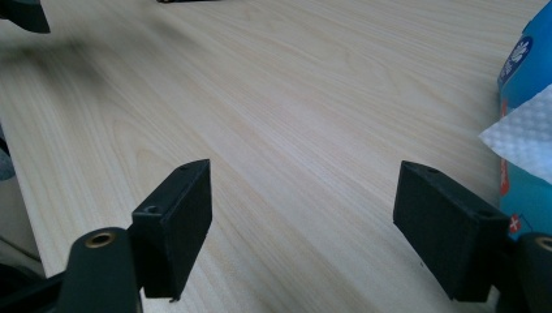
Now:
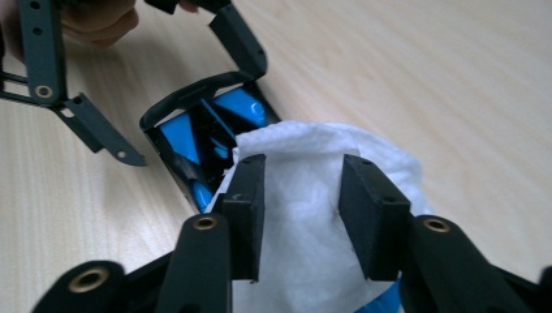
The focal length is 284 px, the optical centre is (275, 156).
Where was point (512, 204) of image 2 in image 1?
[376, 60]
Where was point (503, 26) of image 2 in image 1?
out of view
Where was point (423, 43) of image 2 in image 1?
out of view
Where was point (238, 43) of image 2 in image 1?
moved
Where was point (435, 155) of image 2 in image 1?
[325, 48]
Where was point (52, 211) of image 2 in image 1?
[63, 123]
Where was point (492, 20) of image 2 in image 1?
out of view
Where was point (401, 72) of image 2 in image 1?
[302, 12]
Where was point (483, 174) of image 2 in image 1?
[358, 50]
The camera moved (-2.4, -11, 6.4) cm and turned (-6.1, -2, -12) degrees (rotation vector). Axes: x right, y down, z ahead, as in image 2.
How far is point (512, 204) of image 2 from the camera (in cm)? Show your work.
In image 1: (376, 60)
Lens distortion: small
Corrected for the turn = (376, 60) rotated by (6.1, 2, 12) degrees = (414, 49)
Shift in y = 49 - 204 = -155 px
Pixels from centre = 49 - 156 = -107 px
Depth = (focal length * move down - pixels from centre * move ahead) / shift = (284 * (-11) - (-107) * 6.4) / (-155) = (-3124 - (-684.8)) / (-155) = -2439.2 / (-155) = 15.7 cm
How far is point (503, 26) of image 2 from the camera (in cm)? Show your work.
In image 1: out of view, so can't triangulate
Depth: about 25.9 cm
